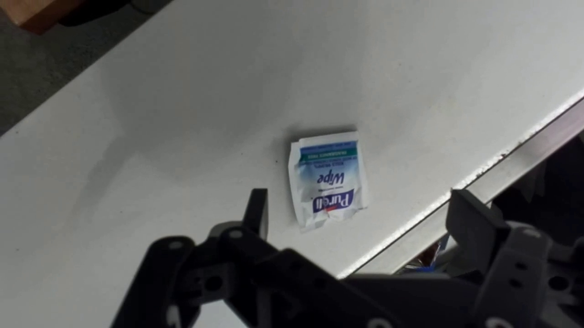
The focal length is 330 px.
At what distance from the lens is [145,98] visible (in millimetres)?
202

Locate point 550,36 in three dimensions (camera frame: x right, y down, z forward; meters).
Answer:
(0.162, -0.082, 0.213)

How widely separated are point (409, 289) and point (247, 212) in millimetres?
66

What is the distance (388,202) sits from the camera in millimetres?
219

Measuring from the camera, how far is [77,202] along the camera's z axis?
207 mm

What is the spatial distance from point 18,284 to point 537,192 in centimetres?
59.3

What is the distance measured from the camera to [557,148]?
8.68 inches

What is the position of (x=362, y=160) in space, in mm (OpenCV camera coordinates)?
(44, -3, 214)

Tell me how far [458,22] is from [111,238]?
0.837 ft

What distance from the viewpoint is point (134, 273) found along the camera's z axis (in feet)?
0.70

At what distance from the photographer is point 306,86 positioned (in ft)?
0.68

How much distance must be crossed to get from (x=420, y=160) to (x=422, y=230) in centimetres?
4.7

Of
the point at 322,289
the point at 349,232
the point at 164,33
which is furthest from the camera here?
the point at 349,232

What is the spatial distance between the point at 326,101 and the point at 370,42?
0.04 m

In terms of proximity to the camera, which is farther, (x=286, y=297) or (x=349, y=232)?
(x=349, y=232)

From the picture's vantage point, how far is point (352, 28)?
0.20 meters

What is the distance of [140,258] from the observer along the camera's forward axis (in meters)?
0.21

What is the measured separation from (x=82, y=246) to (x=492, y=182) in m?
0.27

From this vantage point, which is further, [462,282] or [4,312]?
[4,312]

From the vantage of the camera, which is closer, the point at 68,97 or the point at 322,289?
the point at 322,289

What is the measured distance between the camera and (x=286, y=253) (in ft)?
0.32

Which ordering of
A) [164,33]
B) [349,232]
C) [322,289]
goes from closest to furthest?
[322,289], [164,33], [349,232]

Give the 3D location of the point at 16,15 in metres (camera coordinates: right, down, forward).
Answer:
(-0.235, -0.127, 0.284)
